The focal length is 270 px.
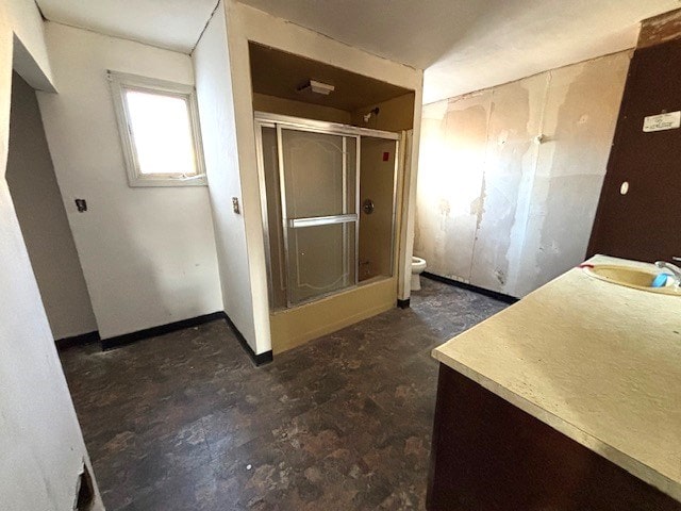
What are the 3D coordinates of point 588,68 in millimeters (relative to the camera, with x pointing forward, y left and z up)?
(2154, -2009, 1510)

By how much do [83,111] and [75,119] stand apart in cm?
8

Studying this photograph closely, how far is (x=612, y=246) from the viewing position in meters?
1.80

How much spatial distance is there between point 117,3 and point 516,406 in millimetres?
2492

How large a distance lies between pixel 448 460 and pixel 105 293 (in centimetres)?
248

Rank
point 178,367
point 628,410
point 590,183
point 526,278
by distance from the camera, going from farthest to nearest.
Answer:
point 526,278, point 590,183, point 178,367, point 628,410

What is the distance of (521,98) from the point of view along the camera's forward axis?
2531mm

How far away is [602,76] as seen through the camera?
83.0 inches

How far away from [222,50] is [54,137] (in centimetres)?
128

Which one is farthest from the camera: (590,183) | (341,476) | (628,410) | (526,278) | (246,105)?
(526,278)

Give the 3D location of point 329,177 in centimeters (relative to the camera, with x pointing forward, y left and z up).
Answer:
(244, 10, 72)

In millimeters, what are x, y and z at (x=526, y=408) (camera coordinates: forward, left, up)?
(578, -402, -331)

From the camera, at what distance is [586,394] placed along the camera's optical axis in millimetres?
590

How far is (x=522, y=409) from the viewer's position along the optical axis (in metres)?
0.59

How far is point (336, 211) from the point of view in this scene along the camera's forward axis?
2500 millimetres

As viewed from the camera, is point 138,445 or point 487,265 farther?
point 487,265

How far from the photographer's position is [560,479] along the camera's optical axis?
1.87 feet

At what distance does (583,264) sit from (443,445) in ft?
4.53

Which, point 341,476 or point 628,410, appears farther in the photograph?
point 341,476

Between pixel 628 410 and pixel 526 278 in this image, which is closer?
pixel 628 410

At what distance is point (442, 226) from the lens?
3.39 m

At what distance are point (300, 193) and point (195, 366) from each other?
5.18ft

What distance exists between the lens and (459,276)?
329cm
